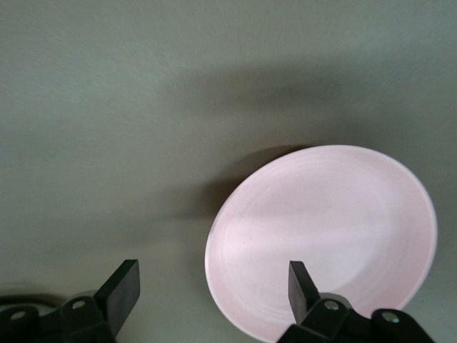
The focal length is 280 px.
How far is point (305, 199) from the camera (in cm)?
24.3
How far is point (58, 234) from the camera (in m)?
0.248
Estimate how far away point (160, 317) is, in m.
0.283
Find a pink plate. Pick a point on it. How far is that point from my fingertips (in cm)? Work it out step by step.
Where the fingertips would meet: at (213, 279), depth ≈ 16.4 cm
Pink plate: at (328, 236), depth ≈ 25.7 cm
Ahead = object depth − fingertip depth = 25.7 − 16.4 = 9.3 cm
Right of the fingertips ≈ 10.2 cm
Down from the fingertips ≈ -0.5 cm
Straight-line distance = √(ahead² + right² + down²) = √(9.3² + 10.2² + (-0.5)²) = 13.8 cm
